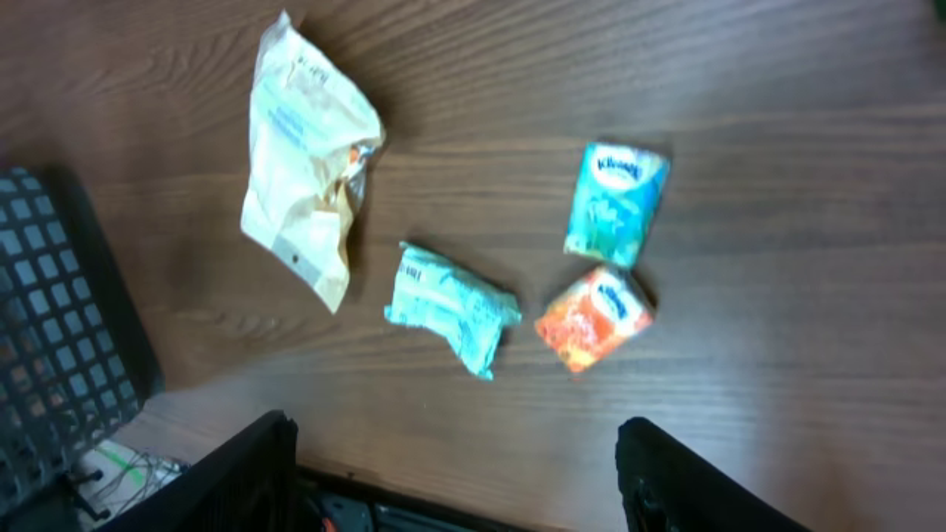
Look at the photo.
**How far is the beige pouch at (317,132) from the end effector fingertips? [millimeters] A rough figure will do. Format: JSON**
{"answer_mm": 306}

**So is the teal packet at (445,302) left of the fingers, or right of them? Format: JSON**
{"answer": "left"}

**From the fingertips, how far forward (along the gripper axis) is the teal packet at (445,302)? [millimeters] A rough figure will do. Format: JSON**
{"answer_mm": 271}

